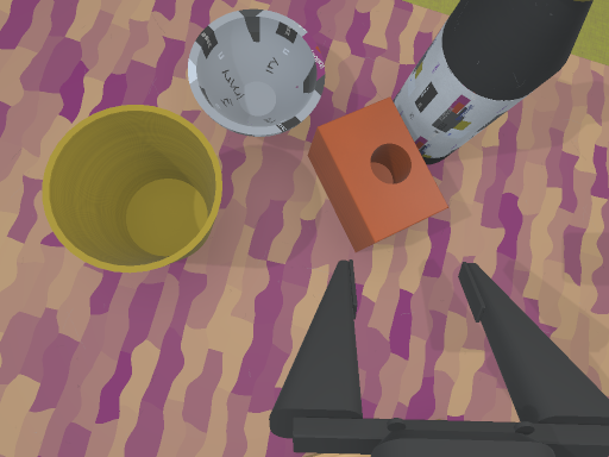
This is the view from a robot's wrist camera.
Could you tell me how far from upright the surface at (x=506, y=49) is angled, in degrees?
24°
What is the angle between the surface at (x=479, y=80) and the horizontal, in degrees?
90°
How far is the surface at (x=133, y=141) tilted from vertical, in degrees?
9°
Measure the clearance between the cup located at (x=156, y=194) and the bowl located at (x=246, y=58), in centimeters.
2.5cm
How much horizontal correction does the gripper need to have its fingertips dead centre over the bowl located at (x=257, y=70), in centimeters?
13.7cm
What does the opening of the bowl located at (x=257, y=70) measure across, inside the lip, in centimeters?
7.1cm
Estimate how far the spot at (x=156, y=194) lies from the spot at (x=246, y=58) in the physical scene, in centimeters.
10.5cm
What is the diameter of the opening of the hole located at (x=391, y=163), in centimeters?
2.4cm
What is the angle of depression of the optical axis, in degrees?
78°
